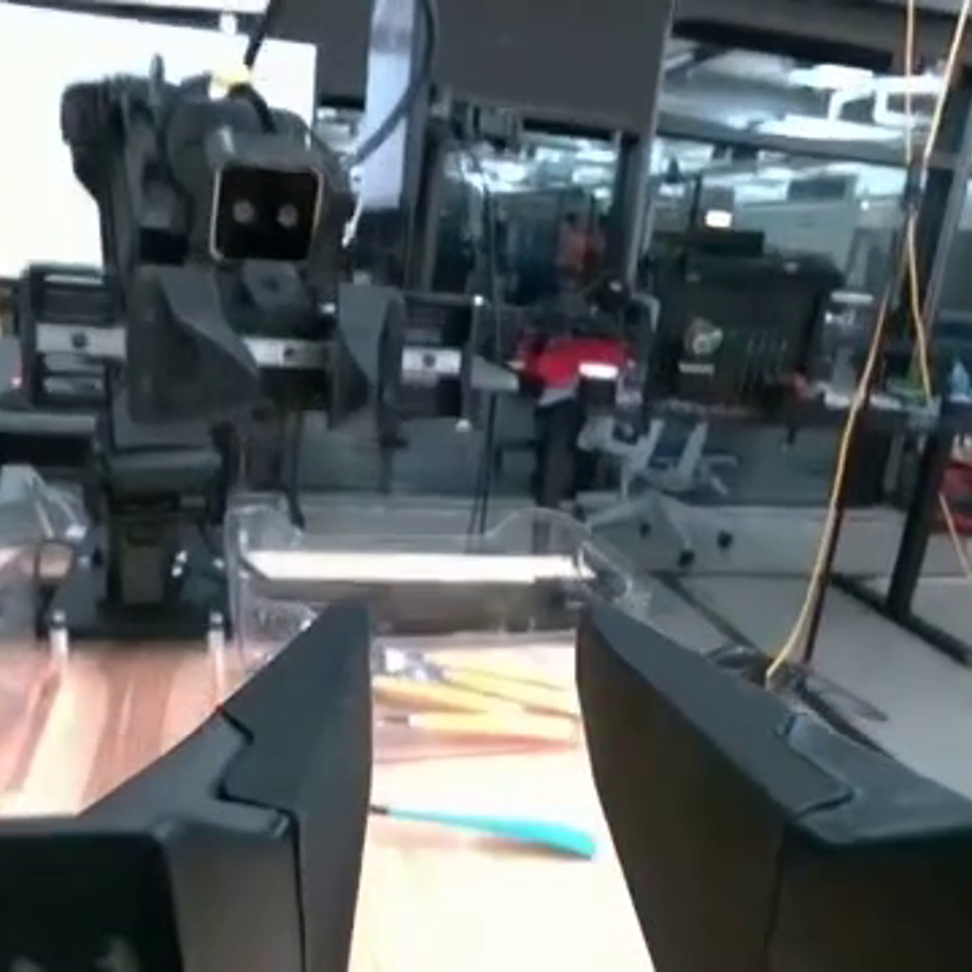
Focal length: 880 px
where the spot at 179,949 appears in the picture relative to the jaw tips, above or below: below
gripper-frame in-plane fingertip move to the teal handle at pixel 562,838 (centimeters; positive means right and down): +6.5, +27.4
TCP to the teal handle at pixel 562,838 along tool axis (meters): 0.261
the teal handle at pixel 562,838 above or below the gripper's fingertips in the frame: below
